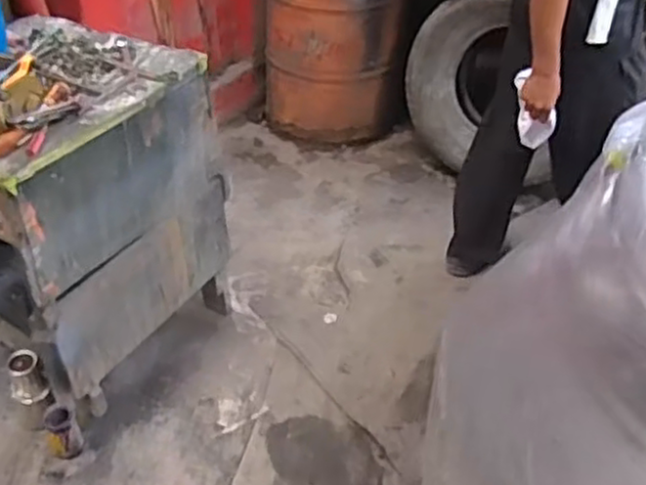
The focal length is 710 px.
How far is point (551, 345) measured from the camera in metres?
1.048

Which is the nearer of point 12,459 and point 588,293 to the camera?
point 588,293

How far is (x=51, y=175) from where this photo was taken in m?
1.413

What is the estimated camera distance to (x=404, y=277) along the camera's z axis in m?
2.409

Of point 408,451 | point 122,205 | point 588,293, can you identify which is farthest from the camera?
point 408,451

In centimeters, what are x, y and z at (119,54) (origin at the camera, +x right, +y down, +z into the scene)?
(-51.0, -47.2, 174.0)

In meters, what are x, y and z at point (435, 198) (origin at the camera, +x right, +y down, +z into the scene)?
(0.429, -0.173, 2.810)

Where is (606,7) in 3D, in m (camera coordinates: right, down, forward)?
(0.663, -0.555, 1.745)

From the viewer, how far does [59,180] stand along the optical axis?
4.721 feet

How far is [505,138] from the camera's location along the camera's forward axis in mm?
2265

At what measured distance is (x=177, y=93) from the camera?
5.346 feet

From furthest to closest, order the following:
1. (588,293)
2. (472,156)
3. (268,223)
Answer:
(268,223), (472,156), (588,293)

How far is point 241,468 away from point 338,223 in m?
1.136

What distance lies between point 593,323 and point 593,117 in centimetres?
103.8

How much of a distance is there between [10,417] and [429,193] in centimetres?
172.5

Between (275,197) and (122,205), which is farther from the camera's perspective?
(275,197)

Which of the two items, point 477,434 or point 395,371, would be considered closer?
point 477,434

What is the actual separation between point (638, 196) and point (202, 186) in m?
1.089

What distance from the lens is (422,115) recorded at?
9.484 feet

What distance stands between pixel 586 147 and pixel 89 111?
1.284m

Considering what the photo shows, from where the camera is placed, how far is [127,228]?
5.453 feet

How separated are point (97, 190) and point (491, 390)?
94.1 centimetres

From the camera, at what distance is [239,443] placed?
72.07 inches
